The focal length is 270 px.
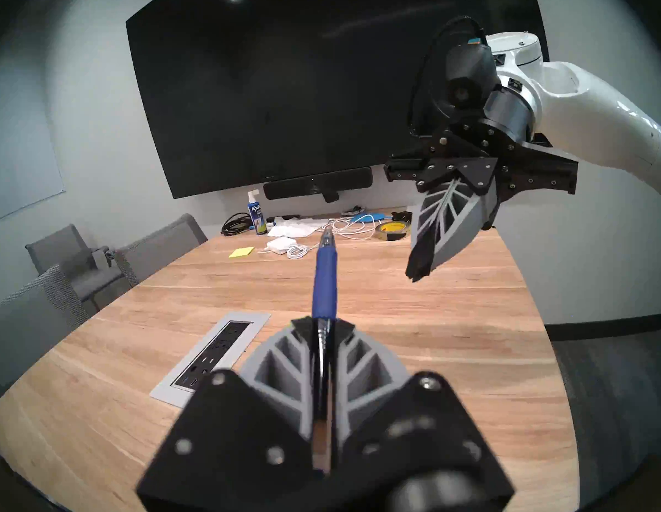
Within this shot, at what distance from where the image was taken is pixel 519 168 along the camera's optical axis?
0.176 metres

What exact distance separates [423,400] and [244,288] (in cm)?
69.3

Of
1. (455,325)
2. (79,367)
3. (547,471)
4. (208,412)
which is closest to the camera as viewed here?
(208,412)

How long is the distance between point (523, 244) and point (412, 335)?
93.1 centimetres

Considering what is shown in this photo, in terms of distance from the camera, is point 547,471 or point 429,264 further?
point 547,471

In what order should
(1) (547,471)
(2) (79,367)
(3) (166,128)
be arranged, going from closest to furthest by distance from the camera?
1. (1) (547,471)
2. (2) (79,367)
3. (3) (166,128)

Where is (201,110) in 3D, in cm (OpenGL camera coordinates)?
(-55.7, 63.2, -106.8)

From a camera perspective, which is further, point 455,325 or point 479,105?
point 455,325

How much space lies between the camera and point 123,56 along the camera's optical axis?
116.0 cm

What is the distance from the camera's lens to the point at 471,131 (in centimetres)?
18.0

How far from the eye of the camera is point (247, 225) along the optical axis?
1300 millimetres

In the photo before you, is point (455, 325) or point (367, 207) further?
point (367, 207)

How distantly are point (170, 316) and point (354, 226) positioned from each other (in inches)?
26.61

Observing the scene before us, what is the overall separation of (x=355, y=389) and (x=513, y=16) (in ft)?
3.579

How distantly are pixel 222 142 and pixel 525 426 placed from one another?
1.295 meters

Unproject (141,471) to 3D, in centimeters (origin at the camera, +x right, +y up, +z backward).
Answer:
(-24.8, -28.5, -27.6)

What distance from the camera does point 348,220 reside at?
3.578 feet

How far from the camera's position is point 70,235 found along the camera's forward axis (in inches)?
69.52

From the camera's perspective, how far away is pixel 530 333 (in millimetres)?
392

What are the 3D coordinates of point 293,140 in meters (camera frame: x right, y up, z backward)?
(-0.144, 0.455, -1.025)

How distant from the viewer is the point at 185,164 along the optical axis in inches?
47.65

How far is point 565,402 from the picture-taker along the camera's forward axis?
0.272m

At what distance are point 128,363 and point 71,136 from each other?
209.5cm
